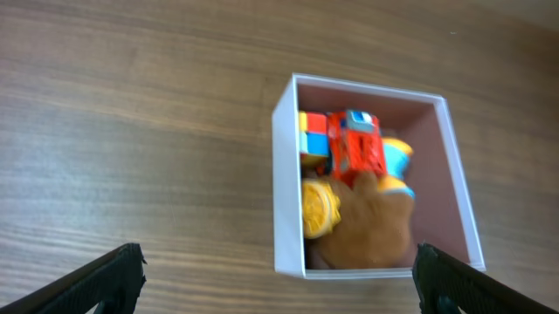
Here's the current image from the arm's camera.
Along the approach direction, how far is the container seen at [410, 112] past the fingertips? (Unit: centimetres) 27.4 centimetres
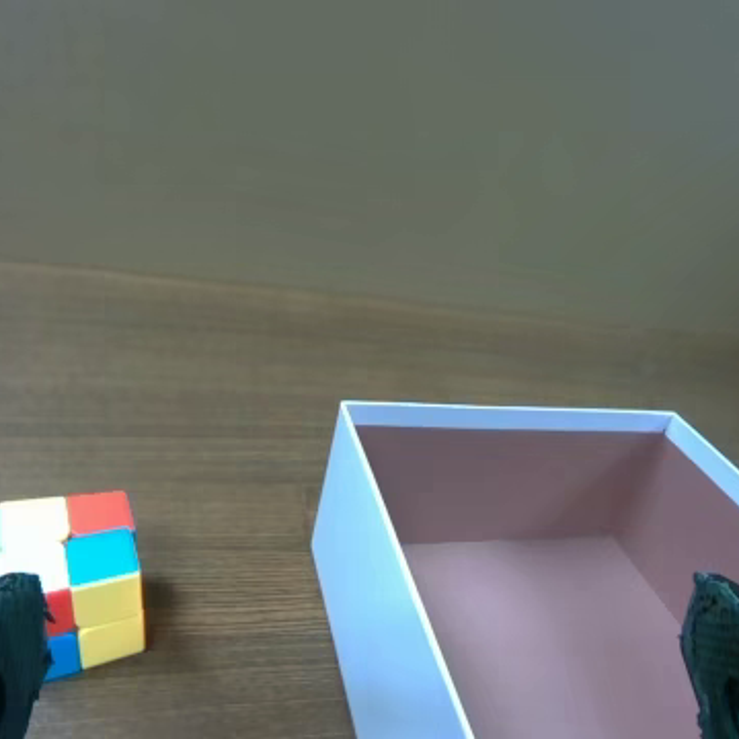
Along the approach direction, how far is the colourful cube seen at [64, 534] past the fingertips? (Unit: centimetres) 12.8 centimetres
